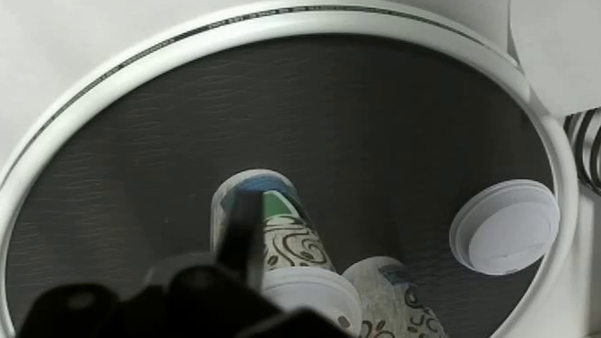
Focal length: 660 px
(1) Could you tell me the width of the white lid at 504,227 in cm? Round it. Return JSON.
Solution: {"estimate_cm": 9}
(2) From where this photo was taken, how far away is the white lid at 504,227 in cm? Round it. Return JSON.
Solution: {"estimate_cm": 51}
